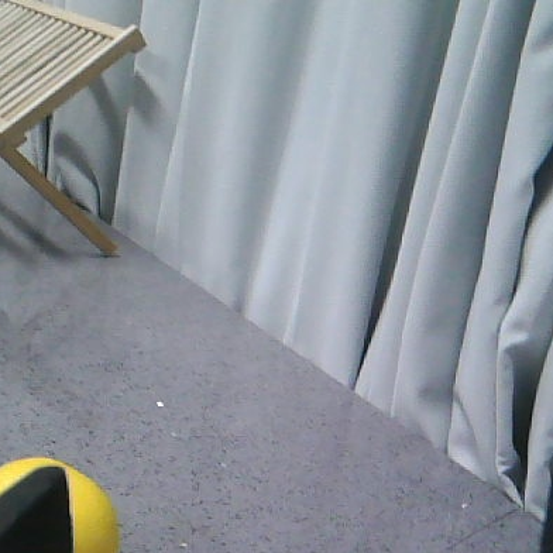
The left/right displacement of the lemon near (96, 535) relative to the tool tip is 10.8 centimetres to the left.
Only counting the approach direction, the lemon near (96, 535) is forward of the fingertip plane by 18.7 centimetres.
